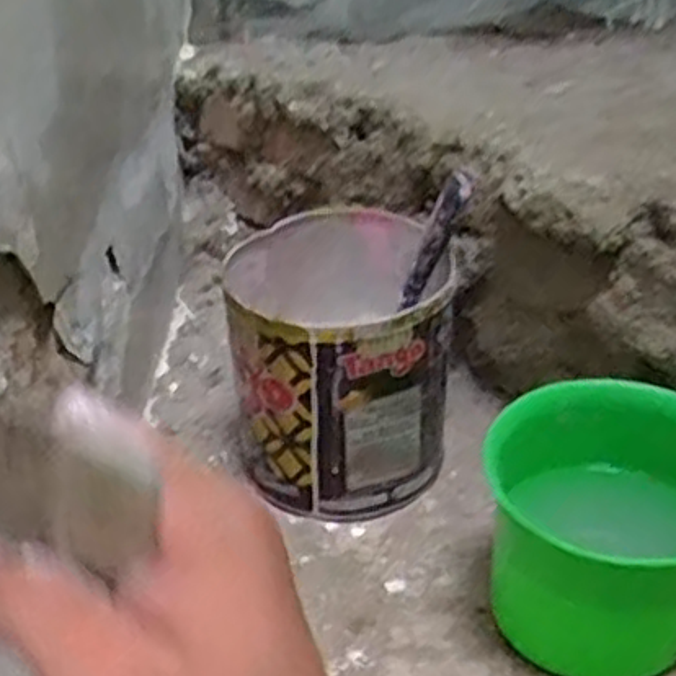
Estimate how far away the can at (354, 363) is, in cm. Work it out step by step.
Edges: (338, 205), (338, 523)
Physical size ≈ 22.0 cm
Size in pixels = 523 - 205 = 318 px
Focal length ≈ 980 px
Depth = focal length * physical size / size in pixels = 980 * 22.0 / 318 = 67.8 cm
